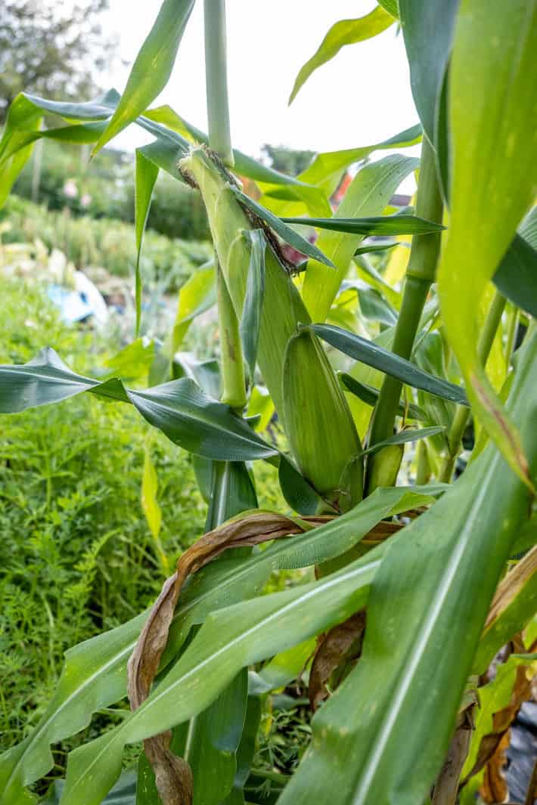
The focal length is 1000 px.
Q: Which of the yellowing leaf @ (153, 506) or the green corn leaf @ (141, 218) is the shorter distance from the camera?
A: Pretty sure it's the green corn leaf.
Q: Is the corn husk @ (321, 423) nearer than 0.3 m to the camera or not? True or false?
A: False.
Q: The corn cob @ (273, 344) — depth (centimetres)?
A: Close to 68.3 cm.
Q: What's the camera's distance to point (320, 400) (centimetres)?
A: It's about 66.2 cm away.
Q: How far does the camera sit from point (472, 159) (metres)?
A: I'd say 0.417 m.
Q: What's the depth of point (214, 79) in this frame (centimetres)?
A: Close to 68.9 cm.
